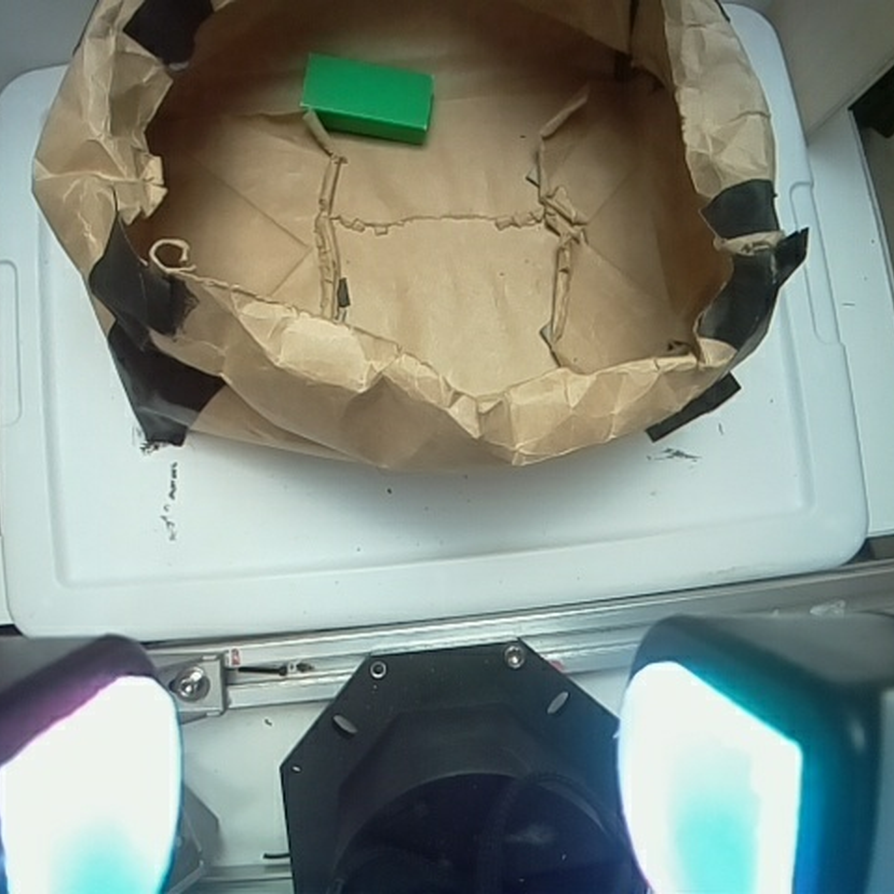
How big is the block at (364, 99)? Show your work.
Physical size ~ 6.2 cm
Edges: (302, 88), (430, 111)
Size in pixels = sqrt((430 - 302)**2 + (111 - 88)**2) = 130 px
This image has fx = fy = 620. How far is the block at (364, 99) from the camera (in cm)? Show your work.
Depth = focal length * physical size / size in pixels = 620 * 6.2 / 130 = 29.6 cm
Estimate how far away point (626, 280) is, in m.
0.29
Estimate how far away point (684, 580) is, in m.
0.28
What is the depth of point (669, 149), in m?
0.28
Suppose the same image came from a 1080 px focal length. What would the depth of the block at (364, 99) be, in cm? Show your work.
Depth = focal length * physical size / size in pixels = 1080 * 6.2 / 130 = 51.5 cm
